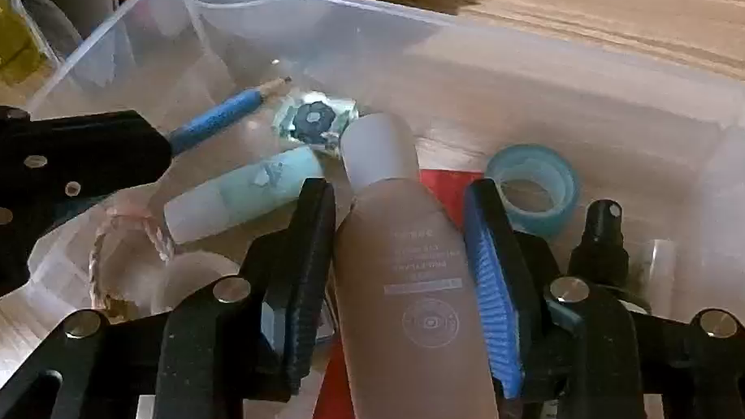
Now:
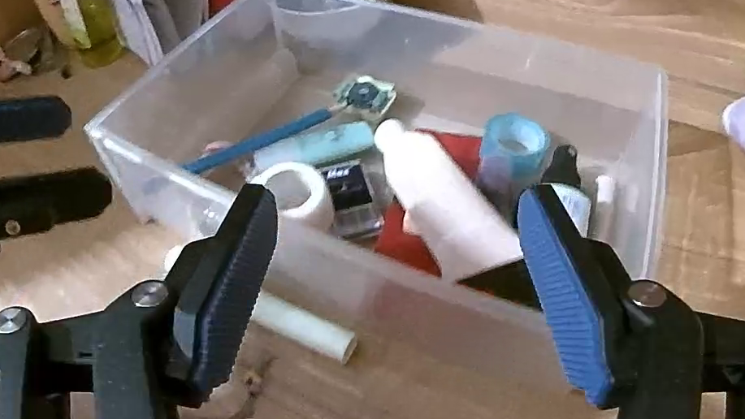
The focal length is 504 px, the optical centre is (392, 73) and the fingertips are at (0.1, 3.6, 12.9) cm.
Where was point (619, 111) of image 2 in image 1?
[682, 143]
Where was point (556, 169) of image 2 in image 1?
[596, 234]
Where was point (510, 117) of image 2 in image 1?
[523, 152]
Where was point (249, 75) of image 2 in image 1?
[174, 89]
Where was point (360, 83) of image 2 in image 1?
[308, 104]
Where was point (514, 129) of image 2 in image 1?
[530, 172]
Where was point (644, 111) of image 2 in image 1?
[719, 147]
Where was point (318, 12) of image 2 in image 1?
[243, 3]
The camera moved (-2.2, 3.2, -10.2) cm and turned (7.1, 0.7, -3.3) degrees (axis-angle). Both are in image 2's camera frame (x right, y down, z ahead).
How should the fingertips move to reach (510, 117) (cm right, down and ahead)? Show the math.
In image 1: (523, 152)
Lens distortion: small
Without the rotation = (523, 152) rotated by (-7.1, -0.7, 3.3) degrees = (513, 225)
Disparity in y = 225 - 117 = 108 px
Pixels from centre = 225 - 73 = 152 px
Depth = (focal length * move down - pixels from centre * move ahead) / disparity = (504 * 3.2 - 152 * (-10.2)) / 108 = (1612.8 - (-1550.4)) / 108 = 3163.2 / 108 = 29.3 cm
Right of the camera = (x - centre x) * depth / focal length = (510 - 392) * 29.3 / 504 = 6.9 cm
Down from the camera = (y - centre y) * depth / focal length = (117 - 73) * 29.3 / 504 = 2.6 cm
From the fingertips = (right, down, depth) - fingertips = (6.9, 2.6, 29.3) - (0.1, 3.6, 12.9) = (6.8, -1.0, 16.4) cm
Would the fingertips close on that exact spot? no
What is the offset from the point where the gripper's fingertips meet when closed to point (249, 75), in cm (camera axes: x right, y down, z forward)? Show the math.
In image 1: (174, 89)
Lens distortion: too large to triangulate
Estimated depth: about 32.9 cm
Right of the camera: about -9.6 cm
Down from the camera: about 0.1 cm
From the fingertips = (right, down, depth) - fingertips = (-9.6, 0.1, 32.9) - (0.1, 3.6, 12.9) = (-9.7, -3.5, 20.0) cm
Would the fingertips close on that exact spot? no
